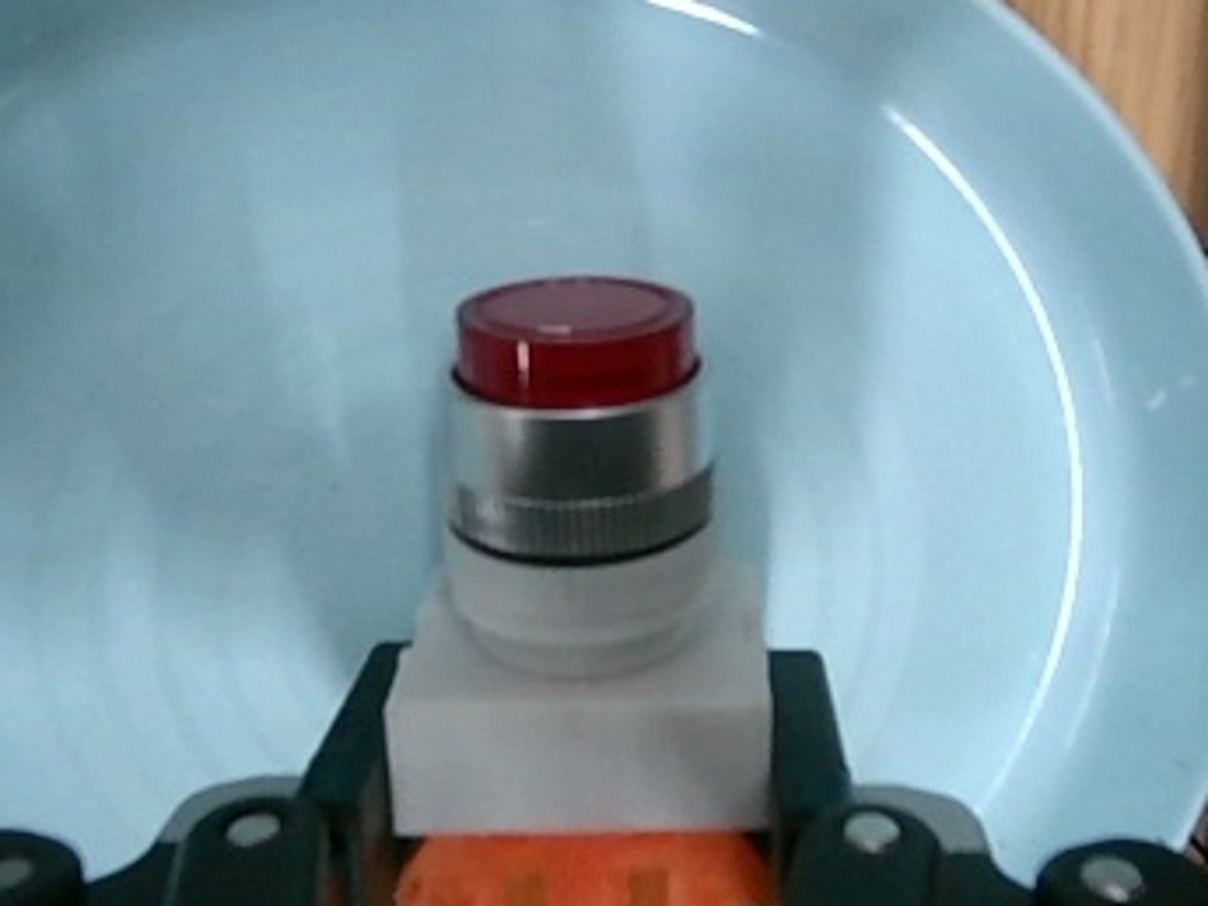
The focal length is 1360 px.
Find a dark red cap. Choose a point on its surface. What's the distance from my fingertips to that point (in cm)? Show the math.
Where the fingertips would meet: at (594, 772), depth ≈ 16.4 cm
Dark red cap: at (586, 341), depth ≈ 12.5 cm
Ahead = object depth − fingertip depth = 12.5 − 16.4 = -3.9 cm
Right of the fingertips ≈ 0.2 cm
Down from the fingertips ≈ -5.5 cm
Straight-line distance = √(ahead² + right² + down²) = √((-3.9)² + 0.2² + (-5.5)²) = 6.7 cm
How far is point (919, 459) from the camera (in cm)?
16.7
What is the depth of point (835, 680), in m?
0.175
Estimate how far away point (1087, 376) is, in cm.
16.3
